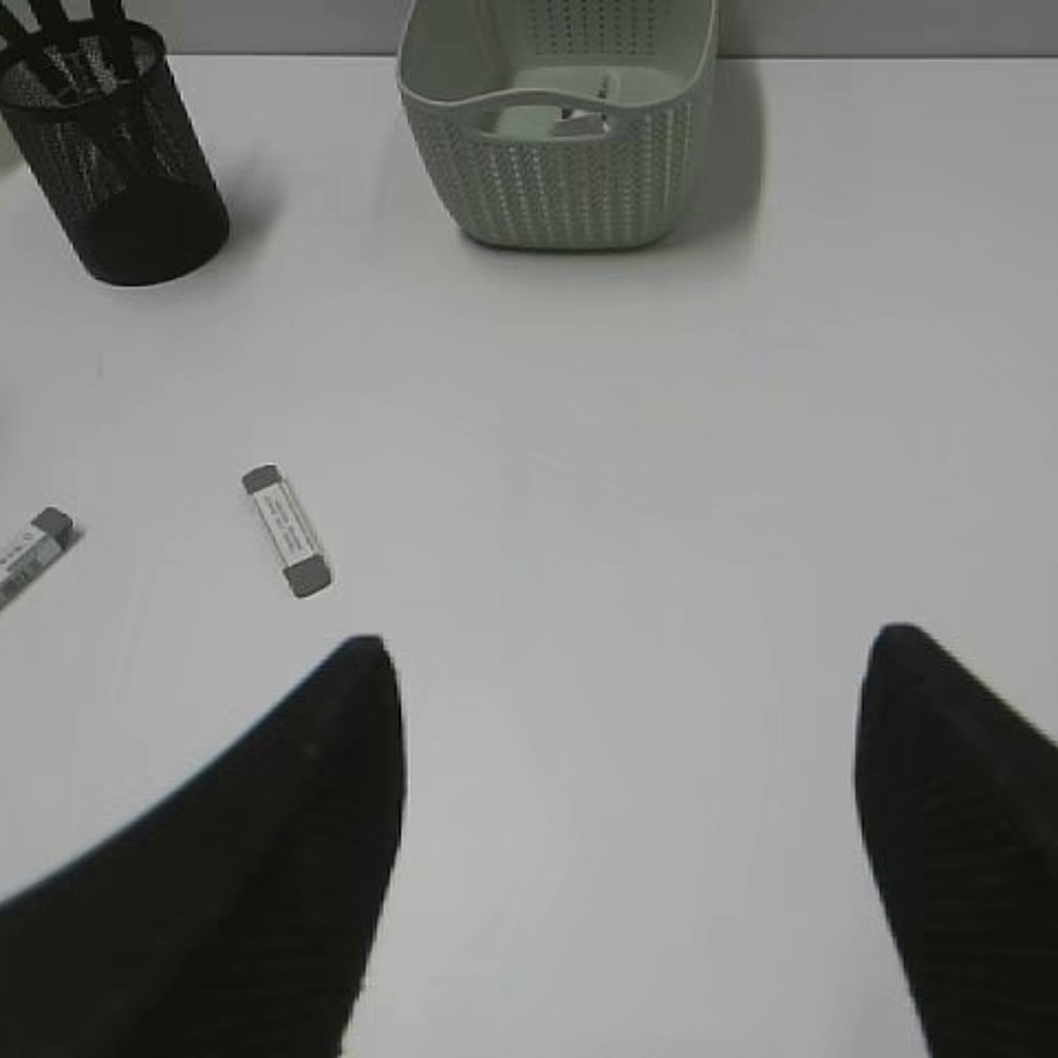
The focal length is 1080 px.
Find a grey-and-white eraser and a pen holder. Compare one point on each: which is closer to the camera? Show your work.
Grey-and-white eraser: at (300, 556), depth ≈ 42.6 cm
Pen holder: at (109, 148), depth ≈ 48.9 cm
Depths: 42.6 < 48.9
Closer: grey-and-white eraser
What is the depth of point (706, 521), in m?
0.440
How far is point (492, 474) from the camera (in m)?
0.460
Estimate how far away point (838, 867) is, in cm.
34.9
